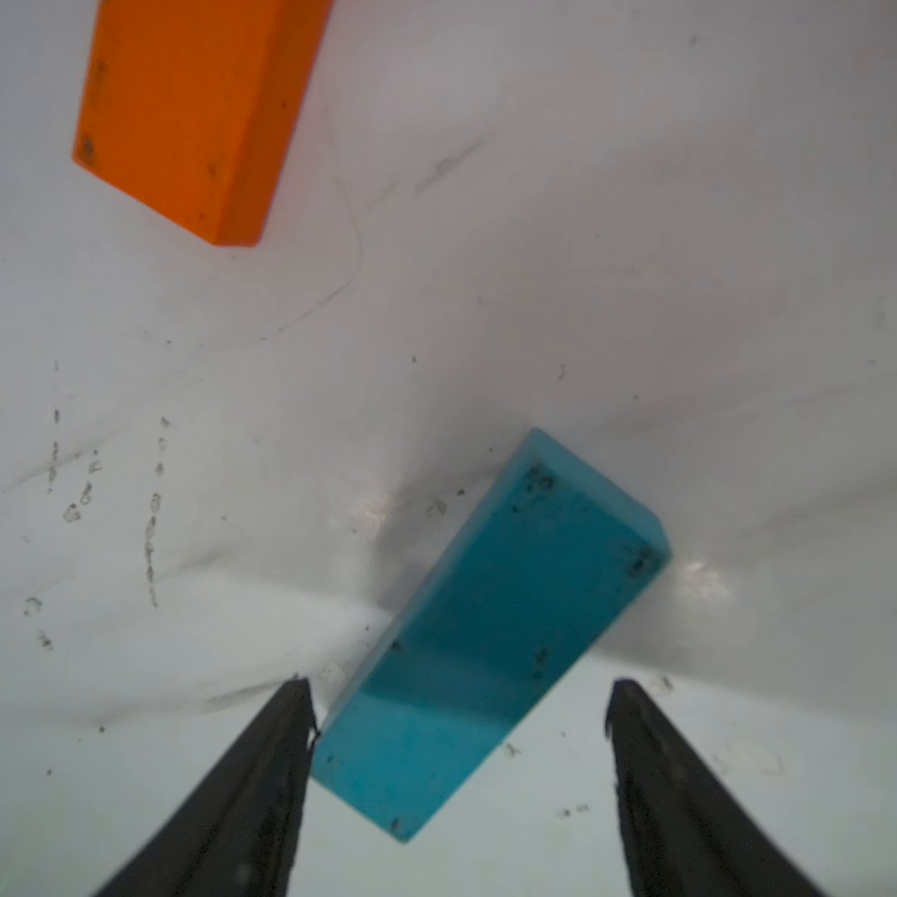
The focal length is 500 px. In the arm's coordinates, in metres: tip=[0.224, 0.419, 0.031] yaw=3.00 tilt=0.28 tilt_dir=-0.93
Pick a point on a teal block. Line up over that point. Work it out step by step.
Teal block: pixel (559, 549)
Spot straight below the gripper: (461, 704)
Error right in the image ≈ 0.017 m
Error up in the image ≈ 0.033 m
Image right, in the arm's axes = (cos(yaw), sin(yaw)) = (cos(3.00), sin(3.00)) = (-0.990, 0.141)
Image up, in the arm's axes = (-sin(yaw), cos(yaw)) = (-0.141, -0.990)
Move = error right × image right + error up × image up = 0.017 × (-0.990, 0.141) + 0.033 × (-0.141, -0.990) = (-0.021, -0.030) m
Goal = tip + move = (0.224, 0.419) + (-0.021, -0.030) = (0.203, 0.389) m
Distance to move = √((-0.021)² + (-0.030)²) = 0.037 m
Lined up to begin with (within 0.02 m)? 0.037 ≥ 0.02, so no
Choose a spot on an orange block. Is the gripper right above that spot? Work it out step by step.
Orange block: pixel (200, 69)
Spot straight below the gripper: (461, 704)
Error right in the image ≈ -0.041 m
Error up in the image ≈ 0.103 m
Image right, in the arm's axes = (cos(yaw), sin(yaw)) = (cos(3.00), sin(3.00)) = (-0.990, 0.141)
Image up, in the arm's axes = (-sin(yaw), cos(yaw)) = (-0.141, -0.990)
Move = error right × image right + error up × image up = -0.041 × (-0.990, 0.141) + 0.103 × (-0.141, -0.990) = (0.026, -0.108) m
Goal = tip + move = (0.224, 0.419) + (0.026, -0.108) = (0.250, 0.311) m
Distance to move = √(0.026² + (-0.108)²) = 0.111 m
Lined up (within 0.02 m)? 0.111 ≥ 0.02, so no
